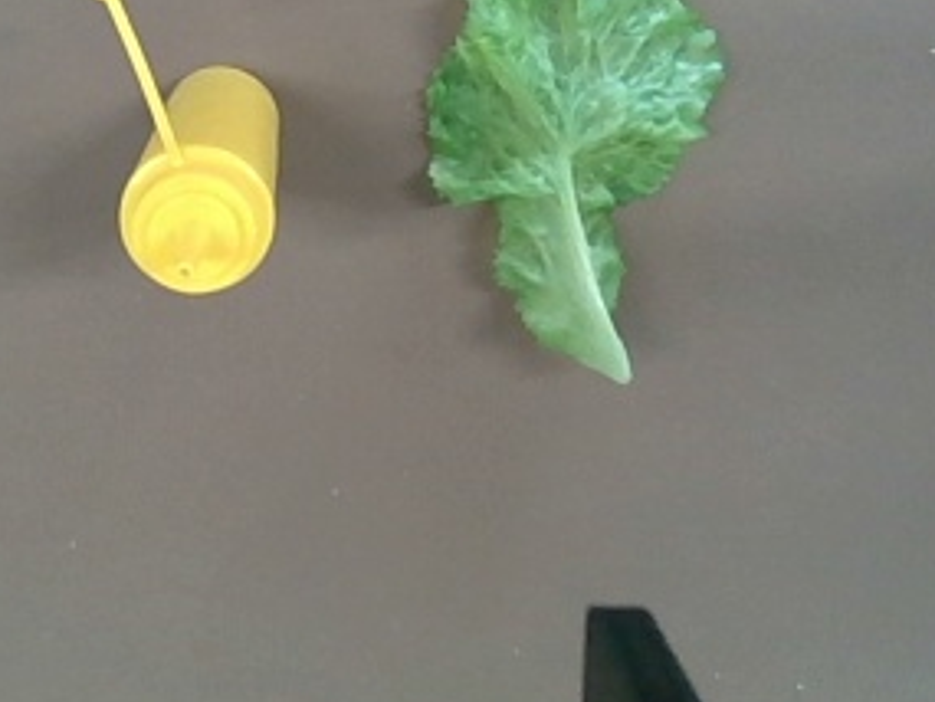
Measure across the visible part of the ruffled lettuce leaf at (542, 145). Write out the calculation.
Actual size ~ 10.2 cm
Opposite edges: (427, 110), (663, 182)
Size in the image = sqrt((663 - 427)**2 + (182 - 110)**2) = 247 px
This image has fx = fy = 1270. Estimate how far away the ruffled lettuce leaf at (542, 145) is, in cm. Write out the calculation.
Distance = focal length * actual size / size in the image = 1270 * 10.2 / 247 = 52.4 cm
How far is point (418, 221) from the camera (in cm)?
53.7
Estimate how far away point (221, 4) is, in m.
0.513
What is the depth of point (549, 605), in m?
0.584
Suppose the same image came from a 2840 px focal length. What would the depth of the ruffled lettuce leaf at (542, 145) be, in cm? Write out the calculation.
Distance = focal length * actual size / size in the image = 2840 * 10.2 / 247 = 117.3 cm
